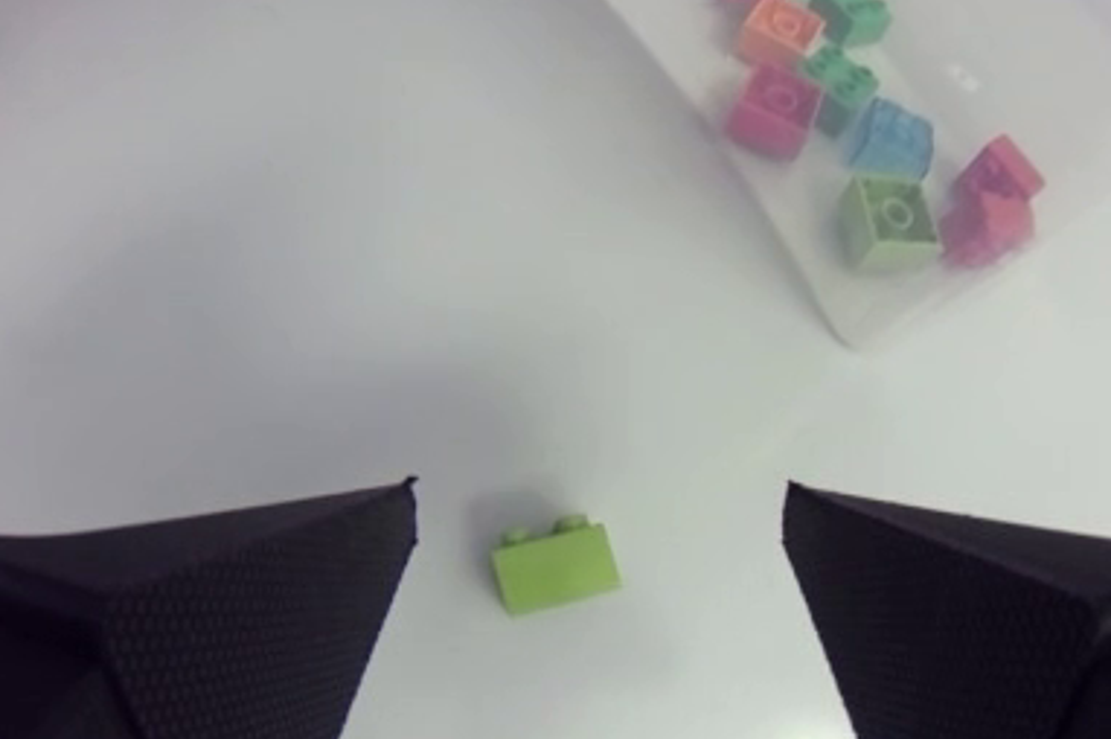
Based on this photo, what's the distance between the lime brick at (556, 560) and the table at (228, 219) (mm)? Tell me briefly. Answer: About 183 millimetres, straight-line.
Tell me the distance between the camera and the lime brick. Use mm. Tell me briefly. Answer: Somewhere near 168 millimetres.
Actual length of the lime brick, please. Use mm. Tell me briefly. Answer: 32 millimetres or so.
